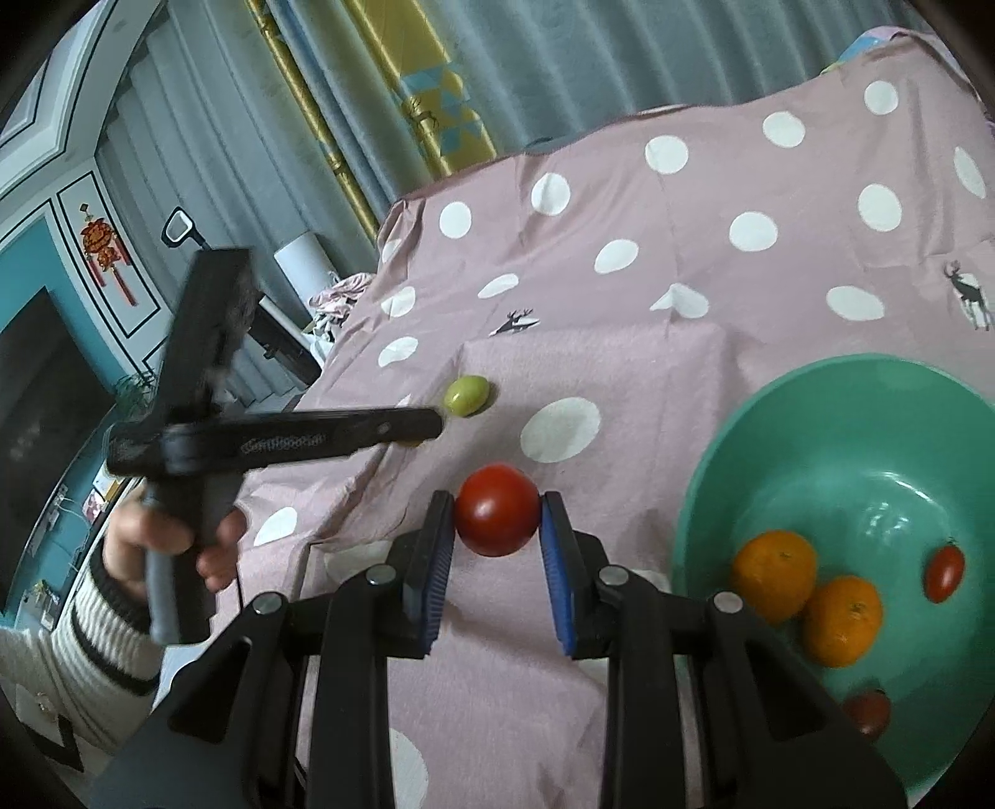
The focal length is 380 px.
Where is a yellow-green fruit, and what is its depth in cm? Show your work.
Position in the image: (467, 394)
Opposite edges: (454, 381), (480, 408)
Span in pixels = sqrt((480 - 454)^2 + (408 - 381)^2) = 37 px
Actual span: about 3.6 cm
Distance = focal length * actual span / span in pixels = 380 * 3.6 / 37 = 37.0 cm
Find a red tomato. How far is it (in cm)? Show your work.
Position in the image: (499, 509)
Opposite edges: (497, 463), (497, 556)
Span in pixels = 556 - 463 = 93 px
Actual span: about 2.9 cm
Distance = focal length * actual span / span in pixels = 380 * 2.9 / 93 = 11.8 cm
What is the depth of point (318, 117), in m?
0.855
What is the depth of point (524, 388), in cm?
37.0
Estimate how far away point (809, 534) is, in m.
0.149
